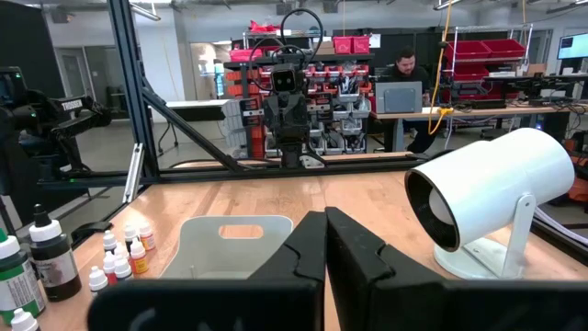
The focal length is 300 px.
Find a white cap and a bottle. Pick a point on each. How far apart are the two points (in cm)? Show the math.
White cap: pixel (98, 280), depth ≈ 34.3 cm
Bottle: pixel (51, 253), depth ≈ 34.3 cm
Gap across the image ≈ 6.3 cm
Depth gap = 34.3 - 34.3 = 0.0 cm
Total distance = √(gap across the image² + depth gap²) = √(6.3² + 0.0²) = 6.3 cm
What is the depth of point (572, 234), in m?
0.420
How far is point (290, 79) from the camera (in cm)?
58.1
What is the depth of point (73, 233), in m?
0.518
